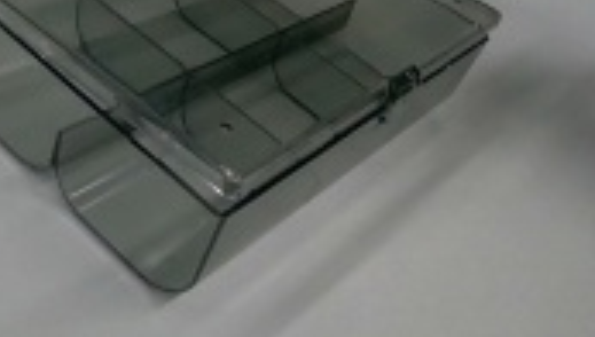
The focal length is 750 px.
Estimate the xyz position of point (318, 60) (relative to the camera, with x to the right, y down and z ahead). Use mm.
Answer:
(8, -49, 344)

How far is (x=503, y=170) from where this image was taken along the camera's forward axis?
348mm

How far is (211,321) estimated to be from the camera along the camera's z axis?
229 millimetres

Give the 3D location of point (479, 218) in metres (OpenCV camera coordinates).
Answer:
(0.071, 0.020, 0.315)

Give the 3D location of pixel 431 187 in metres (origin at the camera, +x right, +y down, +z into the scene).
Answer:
(0.053, 0.008, 0.319)

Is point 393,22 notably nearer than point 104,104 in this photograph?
No

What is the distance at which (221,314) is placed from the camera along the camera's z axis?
23.2 cm

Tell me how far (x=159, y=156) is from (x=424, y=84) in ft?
0.39

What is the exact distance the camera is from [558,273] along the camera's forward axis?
1.012 feet

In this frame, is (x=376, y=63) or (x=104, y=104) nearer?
(x=104, y=104)

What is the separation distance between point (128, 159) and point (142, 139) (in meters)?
0.01

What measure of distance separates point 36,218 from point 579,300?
0.20 m

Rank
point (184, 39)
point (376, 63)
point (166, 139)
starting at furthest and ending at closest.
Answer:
point (376, 63)
point (184, 39)
point (166, 139)

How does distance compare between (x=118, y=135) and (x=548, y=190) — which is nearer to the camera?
(x=118, y=135)

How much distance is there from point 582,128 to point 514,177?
2.98 inches

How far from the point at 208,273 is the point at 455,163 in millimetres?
150

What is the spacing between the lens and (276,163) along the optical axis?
0.697 ft

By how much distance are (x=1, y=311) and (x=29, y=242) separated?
0.03m

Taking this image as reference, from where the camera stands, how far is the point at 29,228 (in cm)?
22.7

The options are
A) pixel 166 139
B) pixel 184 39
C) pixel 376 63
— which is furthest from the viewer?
pixel 376 63

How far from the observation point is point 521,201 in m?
0.34

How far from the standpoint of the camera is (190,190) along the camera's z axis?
0.20 m

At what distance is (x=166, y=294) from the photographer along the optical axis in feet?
0.75
